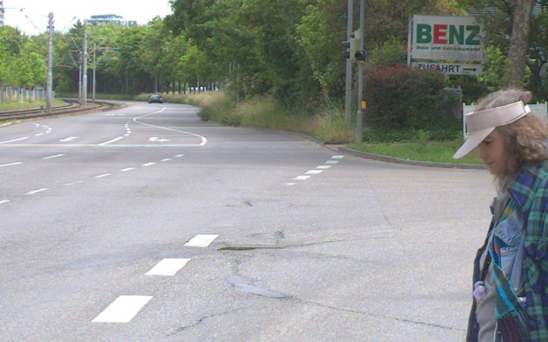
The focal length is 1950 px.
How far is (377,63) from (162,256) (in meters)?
33.8

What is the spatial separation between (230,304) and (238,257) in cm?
375

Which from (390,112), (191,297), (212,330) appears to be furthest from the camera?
(390,112)

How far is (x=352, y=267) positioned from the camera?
55.3ft

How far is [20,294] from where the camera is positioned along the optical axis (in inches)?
571

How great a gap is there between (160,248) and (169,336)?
6.02 metres

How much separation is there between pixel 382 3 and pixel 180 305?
37.9 meters

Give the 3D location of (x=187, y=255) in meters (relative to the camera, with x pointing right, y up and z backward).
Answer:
(-0.78, -0.77, -17.85)

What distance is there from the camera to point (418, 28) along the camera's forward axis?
5912cm

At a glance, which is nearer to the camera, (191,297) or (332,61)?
(191,297)

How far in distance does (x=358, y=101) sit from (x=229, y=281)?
46835 millimetres

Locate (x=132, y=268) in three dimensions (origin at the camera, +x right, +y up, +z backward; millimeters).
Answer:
(-1183, -812, -16397)

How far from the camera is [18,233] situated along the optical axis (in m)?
20.5

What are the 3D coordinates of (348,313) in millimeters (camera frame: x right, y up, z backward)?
(523, -988, -13604)

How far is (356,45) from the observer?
59.0 meters

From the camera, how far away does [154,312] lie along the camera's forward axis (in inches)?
529

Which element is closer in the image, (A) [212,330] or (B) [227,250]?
(A) [212,330]

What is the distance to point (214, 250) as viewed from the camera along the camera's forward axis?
18.3 m

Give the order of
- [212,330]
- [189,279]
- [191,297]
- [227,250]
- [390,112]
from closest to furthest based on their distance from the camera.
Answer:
[212,330] < [191,297] < [189,279] < [227,250] < [390,112]

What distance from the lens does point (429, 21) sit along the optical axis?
55058 mm

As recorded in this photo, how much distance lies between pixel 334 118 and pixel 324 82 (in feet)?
16.8

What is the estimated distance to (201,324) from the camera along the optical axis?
510 inches

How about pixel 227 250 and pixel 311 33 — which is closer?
pixel 227 250
